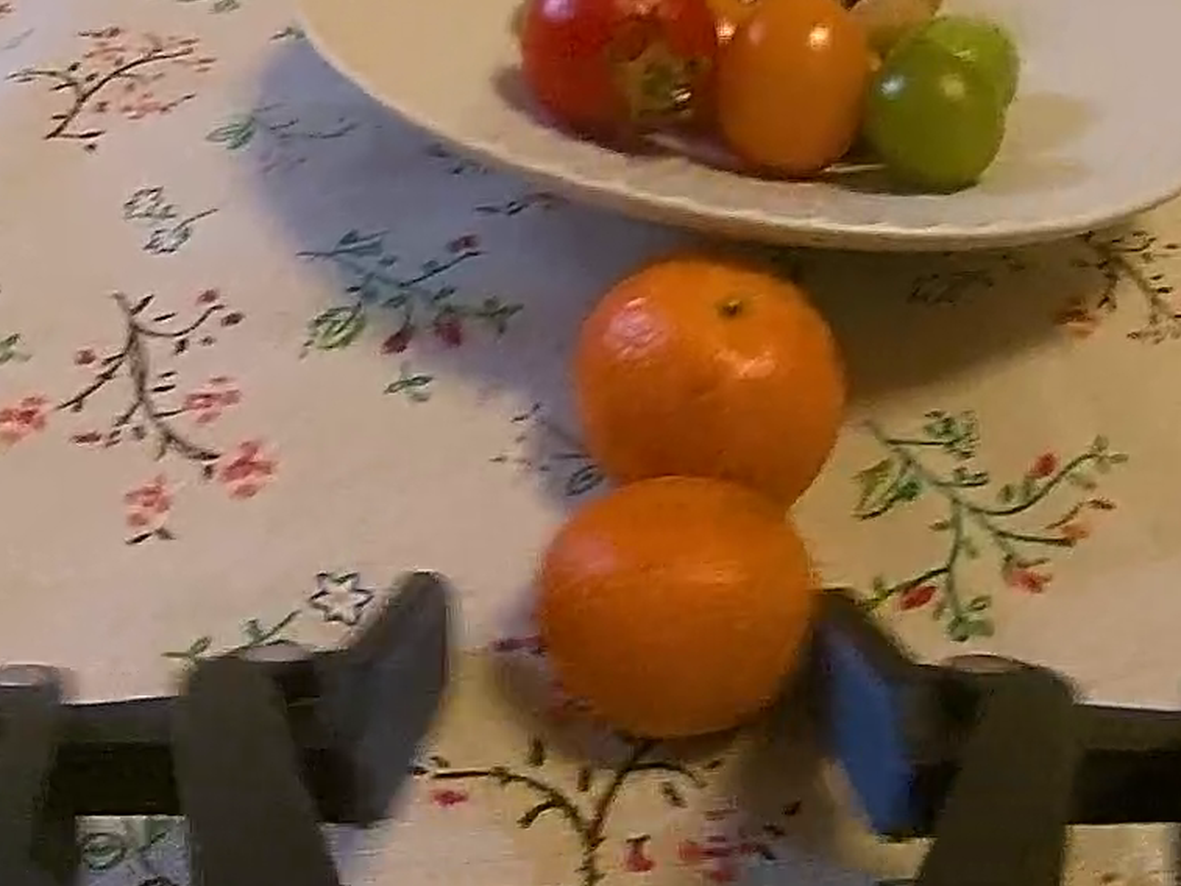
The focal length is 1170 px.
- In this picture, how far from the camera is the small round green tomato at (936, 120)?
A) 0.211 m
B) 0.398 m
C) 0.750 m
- A) 0.211 m
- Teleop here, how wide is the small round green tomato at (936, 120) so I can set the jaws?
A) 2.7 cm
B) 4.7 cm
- A) 2.7 cm
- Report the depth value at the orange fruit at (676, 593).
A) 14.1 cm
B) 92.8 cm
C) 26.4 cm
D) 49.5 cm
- A) 14.1 cm
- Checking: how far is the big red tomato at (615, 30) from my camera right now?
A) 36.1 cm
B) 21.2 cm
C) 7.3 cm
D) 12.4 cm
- B) 21.2 cm
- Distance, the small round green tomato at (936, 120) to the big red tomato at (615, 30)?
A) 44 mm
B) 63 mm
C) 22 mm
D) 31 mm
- B) 63 mm
